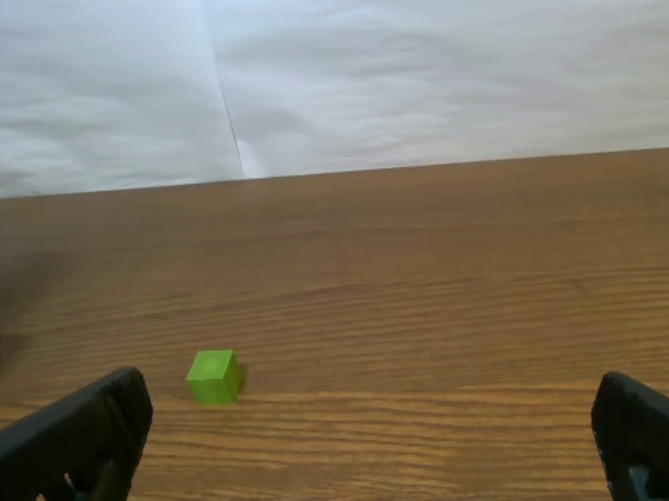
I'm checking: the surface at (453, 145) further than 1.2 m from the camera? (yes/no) No
